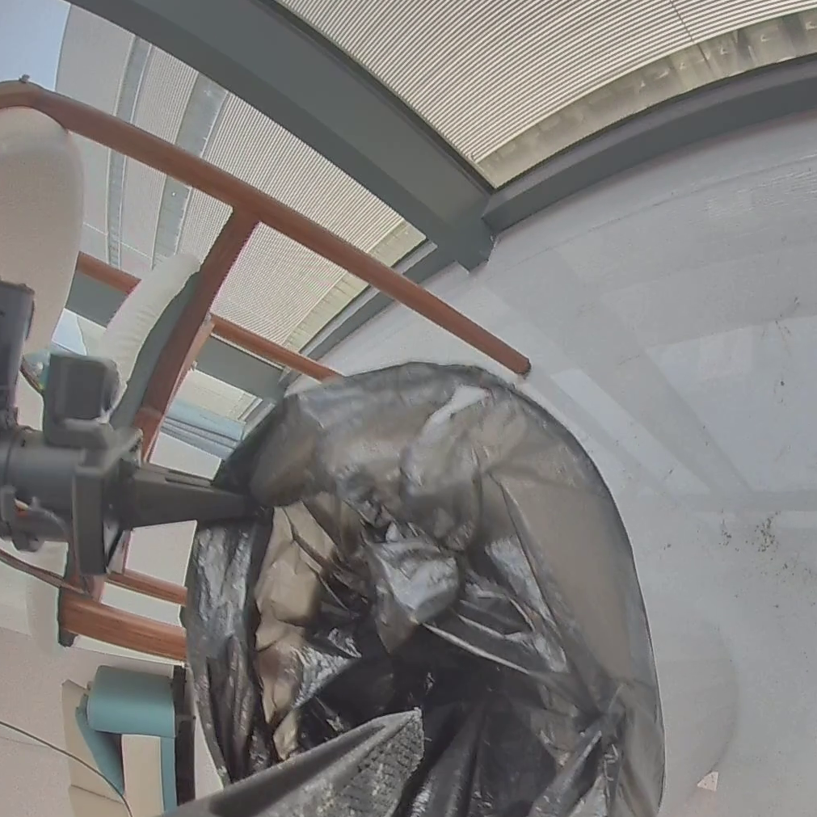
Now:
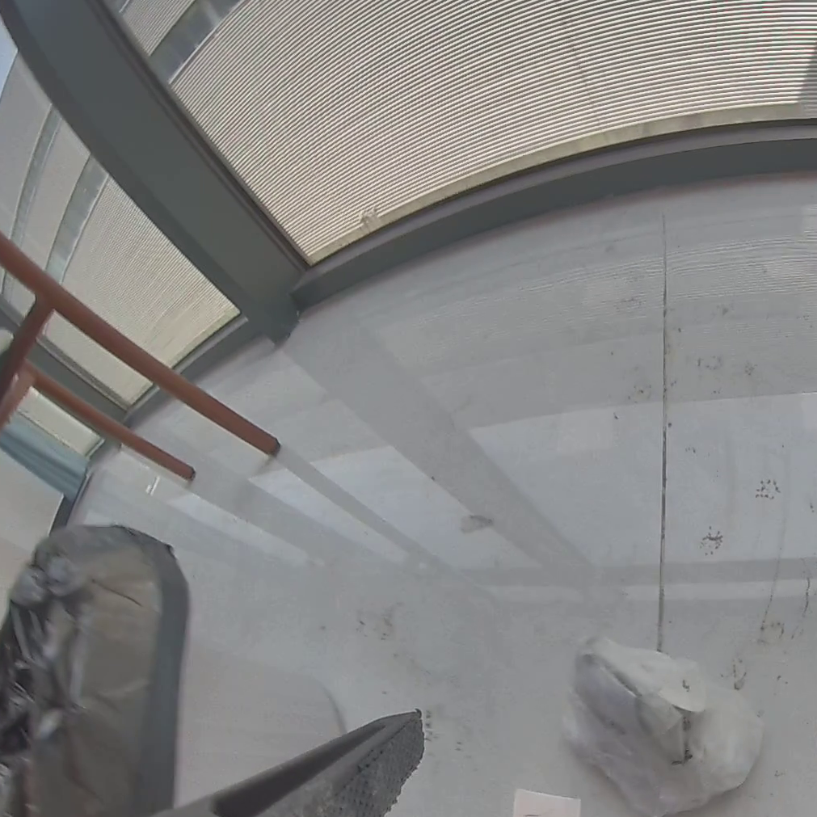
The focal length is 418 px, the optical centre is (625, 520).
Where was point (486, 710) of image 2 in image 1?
out of view
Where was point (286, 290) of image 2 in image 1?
[476, 215]
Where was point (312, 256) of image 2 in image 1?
[494, 180]
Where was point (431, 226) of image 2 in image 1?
[655, 133]
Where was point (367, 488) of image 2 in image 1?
[689, 397]
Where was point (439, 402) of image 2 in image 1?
[756, 307]
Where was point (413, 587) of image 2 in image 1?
[793, 494]
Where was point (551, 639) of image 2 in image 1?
out of view
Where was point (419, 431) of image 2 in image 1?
[742, 336]
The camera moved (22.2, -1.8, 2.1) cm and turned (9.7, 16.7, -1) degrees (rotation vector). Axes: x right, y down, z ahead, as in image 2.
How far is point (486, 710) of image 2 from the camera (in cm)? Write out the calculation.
In image 1: out of view, so can't triangulate
Depth by eye ≈ 27.7 cm
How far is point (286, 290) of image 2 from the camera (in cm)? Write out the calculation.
In image 1: (476, 215)
Lens distortion: too large to triangulate
Depth by eye ≈ 66.7 cm
